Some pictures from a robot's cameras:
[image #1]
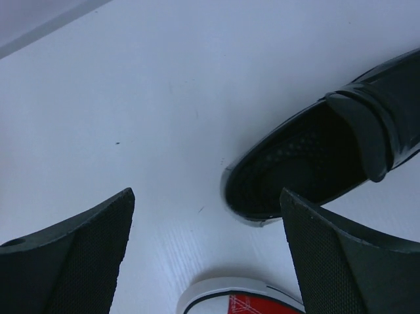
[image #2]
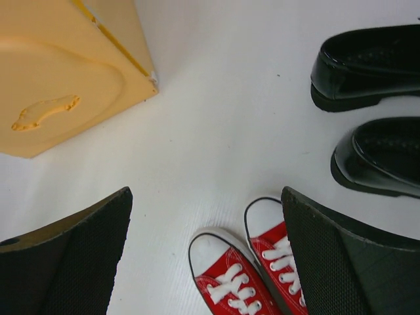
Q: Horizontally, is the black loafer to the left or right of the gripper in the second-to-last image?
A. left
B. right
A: B. right
